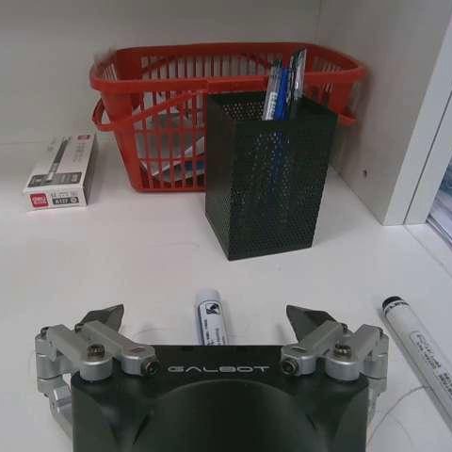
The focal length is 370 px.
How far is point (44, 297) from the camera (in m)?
0.256
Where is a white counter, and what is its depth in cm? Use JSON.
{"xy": [33, 274], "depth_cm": 27.6}
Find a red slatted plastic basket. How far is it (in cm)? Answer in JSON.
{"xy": [164, 113], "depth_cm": 31.5}
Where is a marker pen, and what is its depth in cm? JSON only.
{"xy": [211, 325], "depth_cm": 21.0}
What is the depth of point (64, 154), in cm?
40.6
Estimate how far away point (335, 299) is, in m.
0.246
